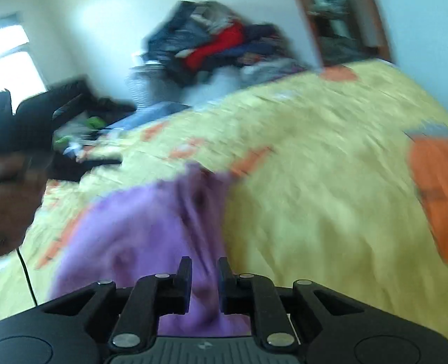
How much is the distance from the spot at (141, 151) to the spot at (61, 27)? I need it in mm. approximately 3229 mm
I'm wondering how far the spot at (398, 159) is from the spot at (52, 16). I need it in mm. approximately 3917 mm
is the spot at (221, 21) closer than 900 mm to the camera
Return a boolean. false
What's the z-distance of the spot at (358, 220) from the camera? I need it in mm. approximately 207 mm
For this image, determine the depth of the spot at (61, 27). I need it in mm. approximately 2487 mm
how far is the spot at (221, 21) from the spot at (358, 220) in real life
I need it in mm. approximately 2079 mm
